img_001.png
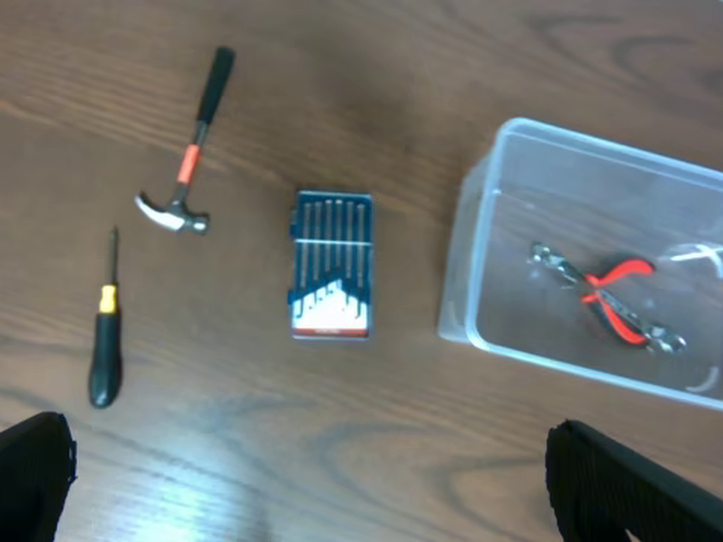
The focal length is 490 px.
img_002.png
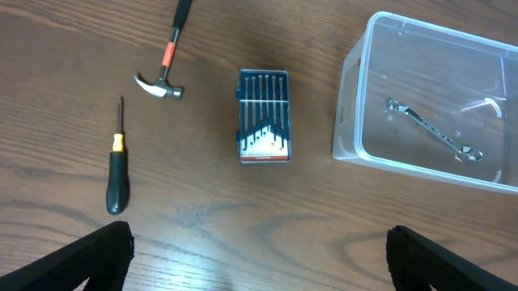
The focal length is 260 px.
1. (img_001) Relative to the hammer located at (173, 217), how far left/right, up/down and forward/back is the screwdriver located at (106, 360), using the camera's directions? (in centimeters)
4.6 centimeters left, 12.0 centimeters down, 3.2 centimeters back
